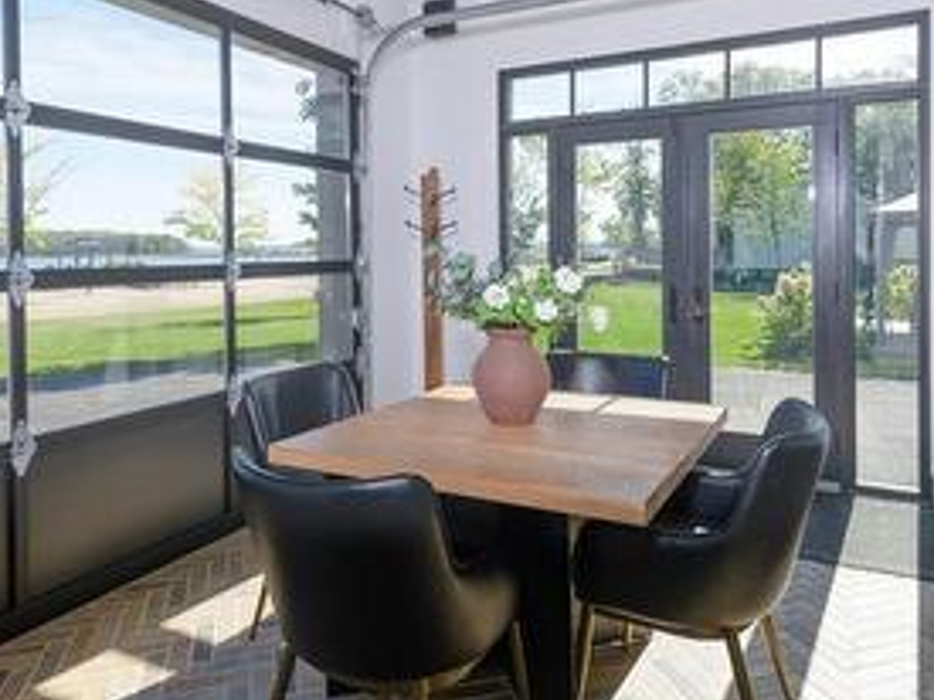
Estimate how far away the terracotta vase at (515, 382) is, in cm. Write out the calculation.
Endpoints: (510, 326), (510, 426)
Real span ~ 33.8 cm
Span in pixels = 426 - 326 = 100 px
Focal length ~ 730 px
Distance = focal length * real span / span in pixels = 730 * 33.8 / 100 = 246.7 cm
